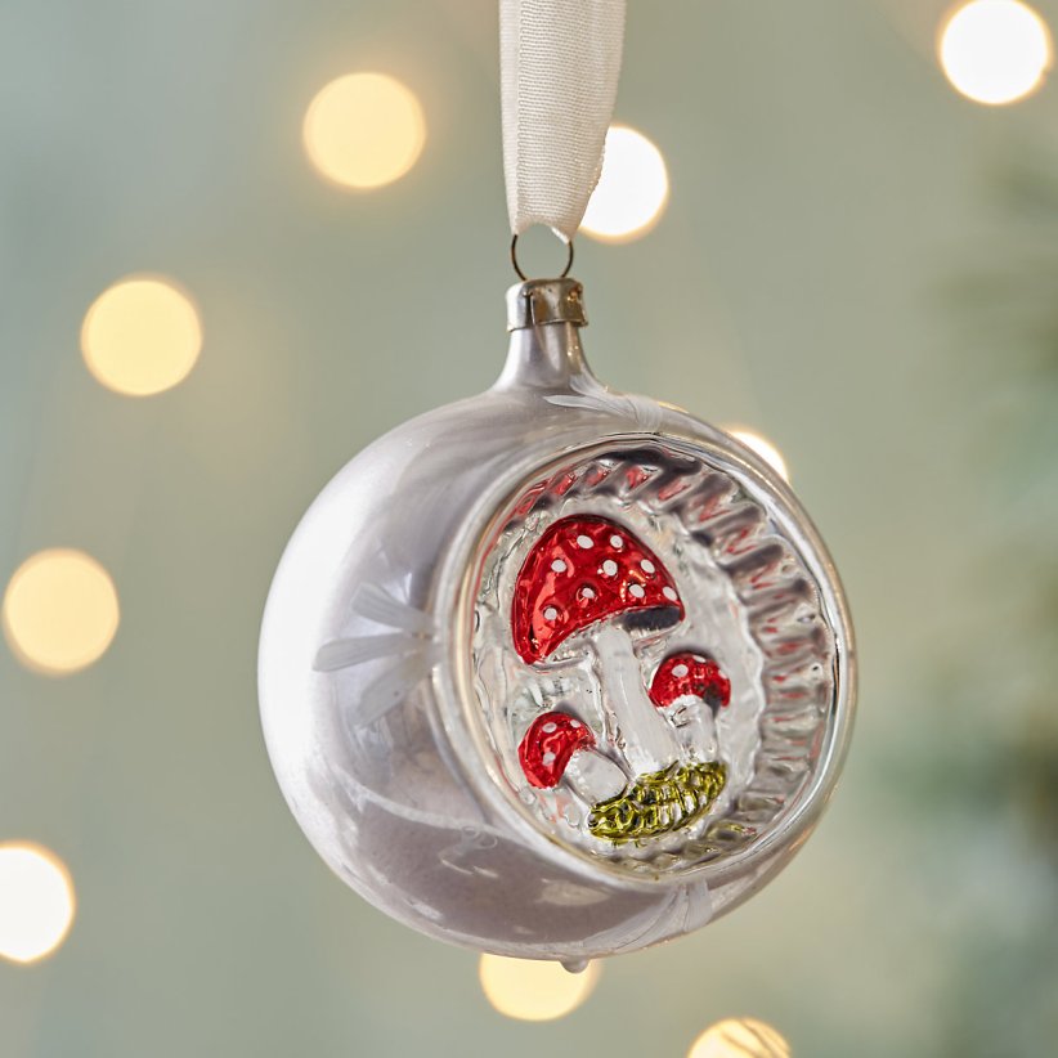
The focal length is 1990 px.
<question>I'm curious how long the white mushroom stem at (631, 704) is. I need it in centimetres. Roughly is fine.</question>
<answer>2 cm</answer>
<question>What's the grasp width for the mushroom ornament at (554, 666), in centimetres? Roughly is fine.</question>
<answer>7 cm</answer>
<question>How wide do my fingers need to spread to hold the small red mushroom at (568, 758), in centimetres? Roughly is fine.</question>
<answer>1 cm</answer>
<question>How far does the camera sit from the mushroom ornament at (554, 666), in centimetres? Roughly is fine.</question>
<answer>26 cm</answer>
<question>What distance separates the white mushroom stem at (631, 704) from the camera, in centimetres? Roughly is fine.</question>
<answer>27 cm</answer>
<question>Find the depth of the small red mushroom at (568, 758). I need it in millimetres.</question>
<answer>257 mm</answer>
